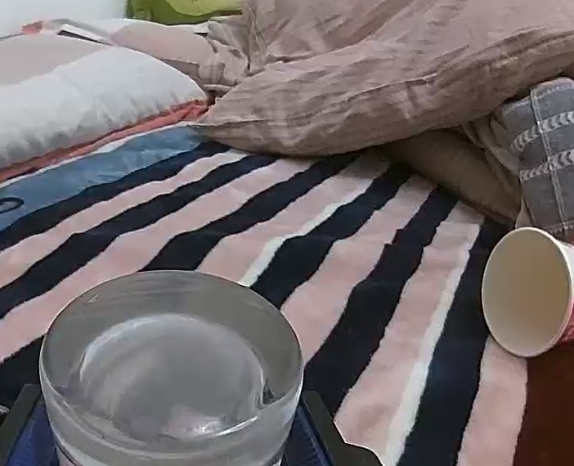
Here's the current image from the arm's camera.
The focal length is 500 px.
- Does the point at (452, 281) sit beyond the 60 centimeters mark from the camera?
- No.
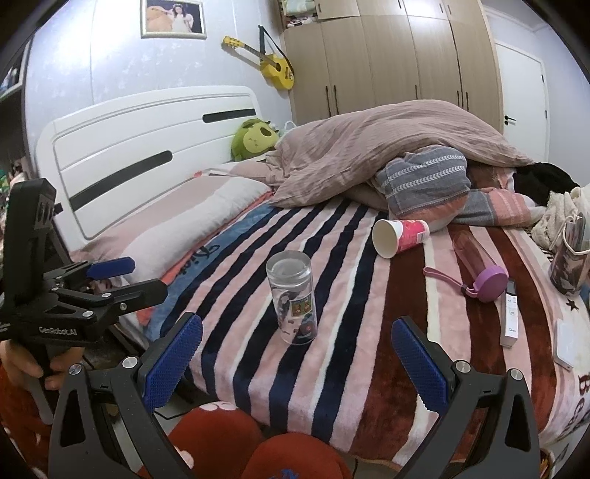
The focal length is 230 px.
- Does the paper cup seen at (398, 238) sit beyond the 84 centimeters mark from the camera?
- No.
